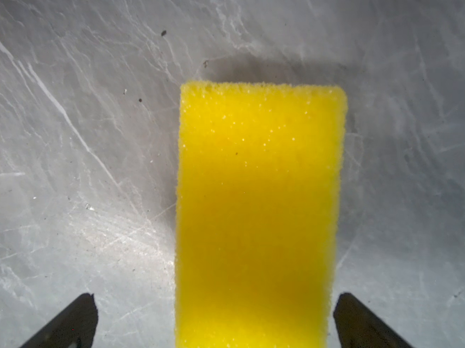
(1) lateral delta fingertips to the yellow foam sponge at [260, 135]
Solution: 1.7 cm to the right
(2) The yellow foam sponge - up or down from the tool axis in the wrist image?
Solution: Up
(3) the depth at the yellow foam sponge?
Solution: 10.6 cm
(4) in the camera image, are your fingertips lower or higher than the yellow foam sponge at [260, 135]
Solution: Lower
